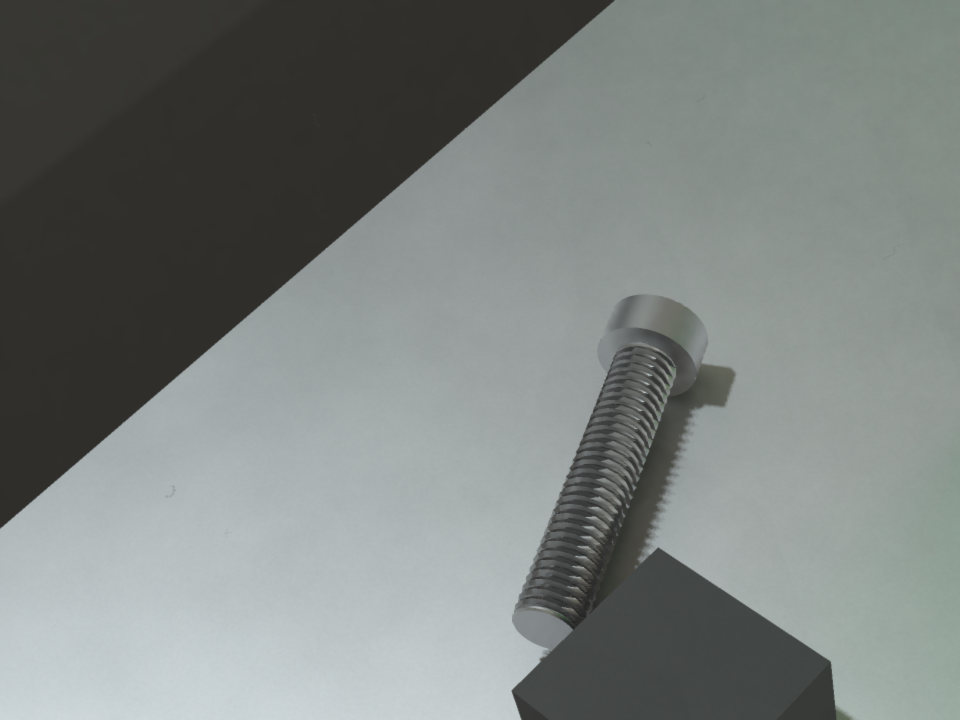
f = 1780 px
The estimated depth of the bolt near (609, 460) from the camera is 40cm.
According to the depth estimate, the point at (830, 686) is 36cm from the camera.
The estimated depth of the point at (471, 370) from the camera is 46cm.
